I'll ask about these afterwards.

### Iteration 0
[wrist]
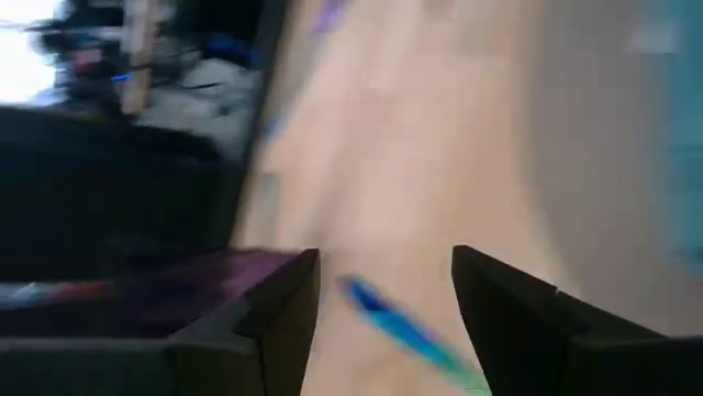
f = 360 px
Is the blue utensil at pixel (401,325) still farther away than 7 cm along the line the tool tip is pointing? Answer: Yep

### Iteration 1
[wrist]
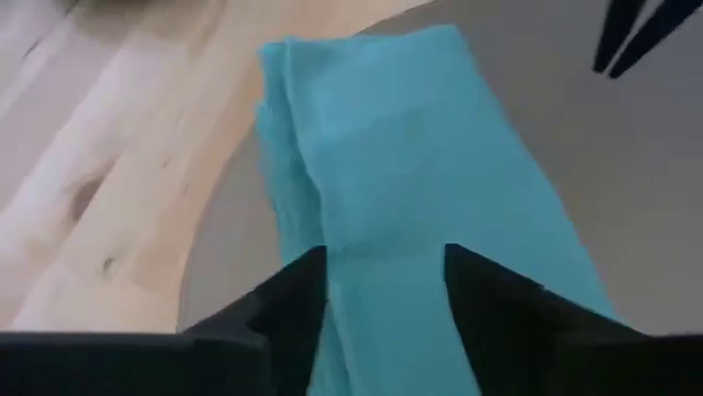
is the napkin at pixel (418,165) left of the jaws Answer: Nope

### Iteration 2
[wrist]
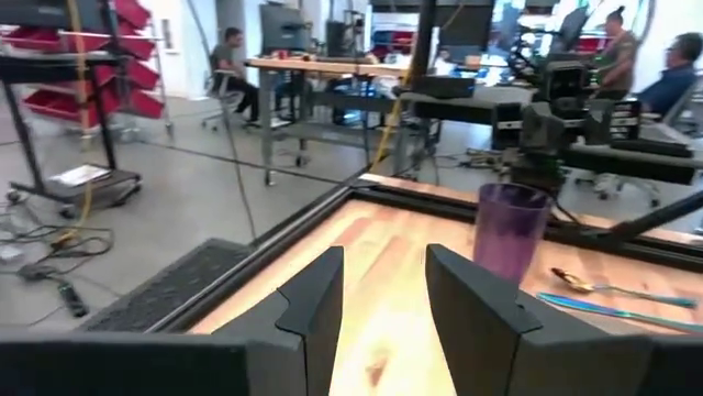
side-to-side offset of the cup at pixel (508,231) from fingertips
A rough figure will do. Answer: Right: 17 cm
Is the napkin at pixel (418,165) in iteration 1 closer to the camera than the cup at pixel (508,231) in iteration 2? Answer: Yep
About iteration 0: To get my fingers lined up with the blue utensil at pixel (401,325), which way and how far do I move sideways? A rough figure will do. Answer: Right: 2 cm
